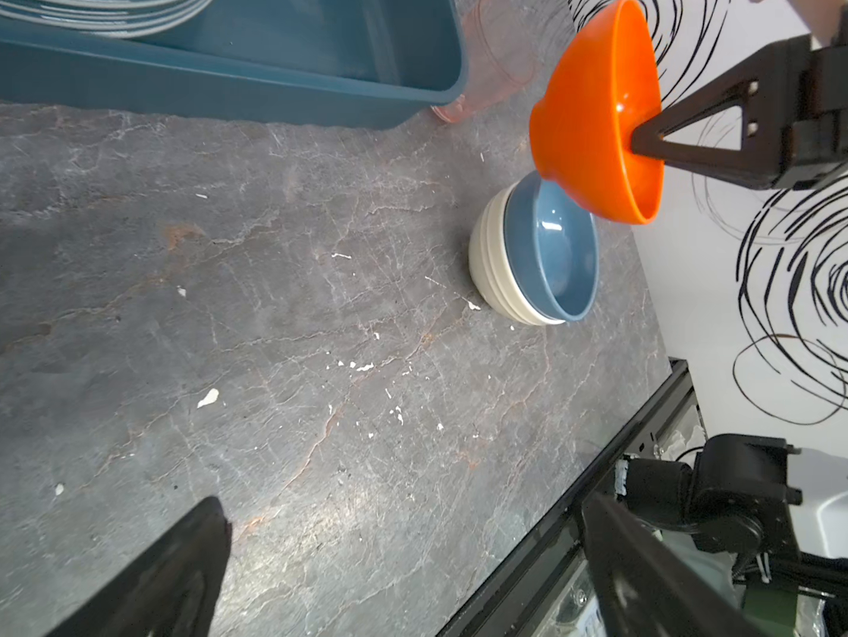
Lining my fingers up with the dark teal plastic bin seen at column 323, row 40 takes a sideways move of 6 centimeters to the left.
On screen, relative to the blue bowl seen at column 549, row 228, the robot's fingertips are lower.
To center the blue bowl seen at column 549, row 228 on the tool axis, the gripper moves 13 centimeters to the right and 3 centimeters down.
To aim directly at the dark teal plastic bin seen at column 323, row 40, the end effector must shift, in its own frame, up.
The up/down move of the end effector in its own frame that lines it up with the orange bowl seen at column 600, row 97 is 8 centimeters up.
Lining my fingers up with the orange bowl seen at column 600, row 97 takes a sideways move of 10 centimeters to the right.
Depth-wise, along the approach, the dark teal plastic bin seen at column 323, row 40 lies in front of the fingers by 28 centimeters.
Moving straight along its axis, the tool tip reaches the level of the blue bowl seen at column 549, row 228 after 28 centimeters.
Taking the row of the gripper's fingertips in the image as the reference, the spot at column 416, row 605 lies below it.
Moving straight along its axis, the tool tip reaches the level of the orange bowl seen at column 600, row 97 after 17 centimeters.
